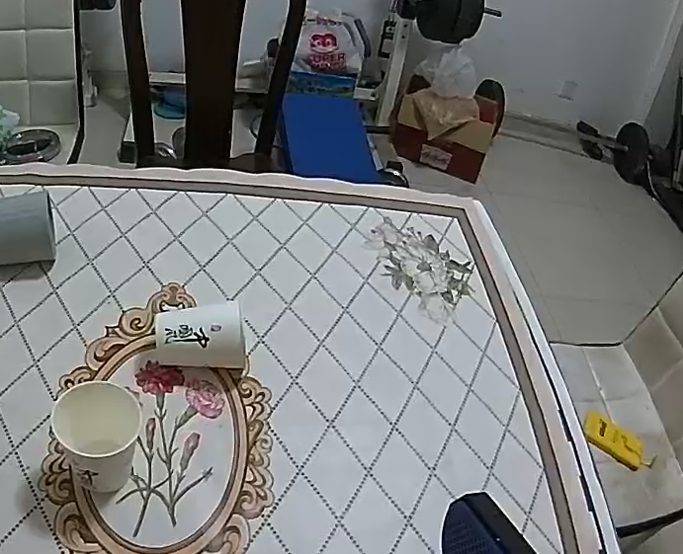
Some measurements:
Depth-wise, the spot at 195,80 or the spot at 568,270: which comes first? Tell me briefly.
The spot at 195,80 is closest.

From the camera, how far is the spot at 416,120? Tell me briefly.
Somewhere near 2.38 meters.

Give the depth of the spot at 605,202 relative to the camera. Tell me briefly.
2.69 meters, roughly.

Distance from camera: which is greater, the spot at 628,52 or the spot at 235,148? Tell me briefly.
The spot at 628,52, I'd say.

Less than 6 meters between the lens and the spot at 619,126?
Yes.

